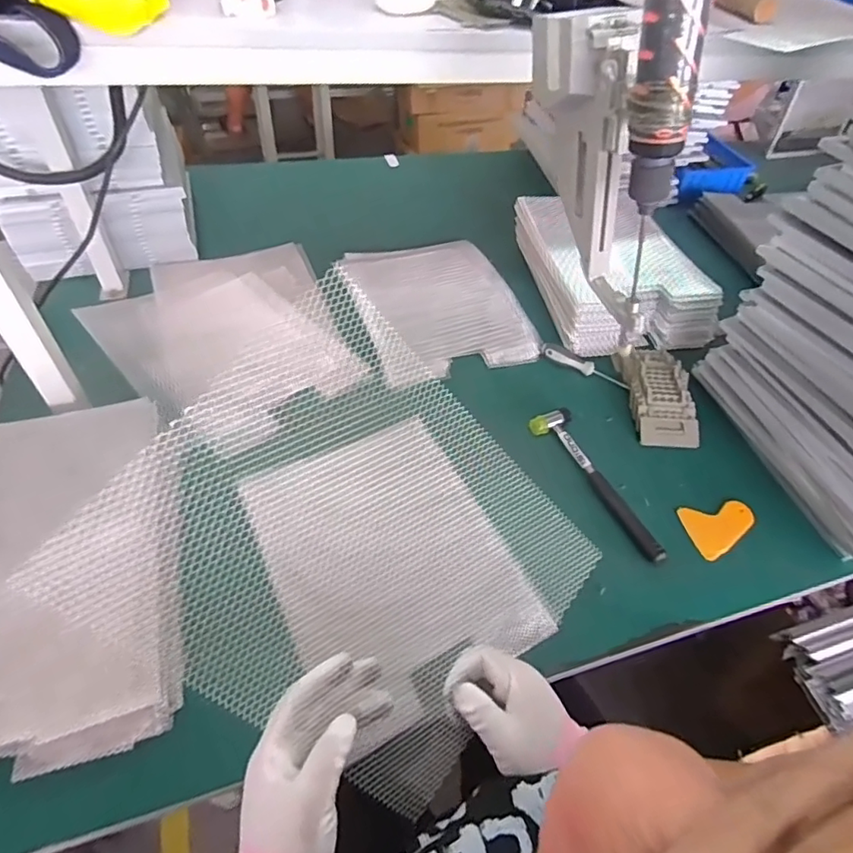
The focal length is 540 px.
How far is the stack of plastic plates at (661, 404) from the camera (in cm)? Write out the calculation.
Endpoints: (644, 346), (677, 448)
Real size ≈ 16.4 cm
Size in pixels = sqrt((677 - 644)^2 + (448 - 346)^2) = 107 px
Distance = focal length * real size / size in pixels = 540 * 16.4 / 107 = 82.8 cm
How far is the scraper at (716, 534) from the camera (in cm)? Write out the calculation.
Endpoints: (677, 518), (755, 518)
Real size ≈ 10.0 cm
Size in pixels = 755 - 677 = 78 px
Distance = focal length * real size / size in pixels = 540 * 10.0 / 78 = 69.2 cm
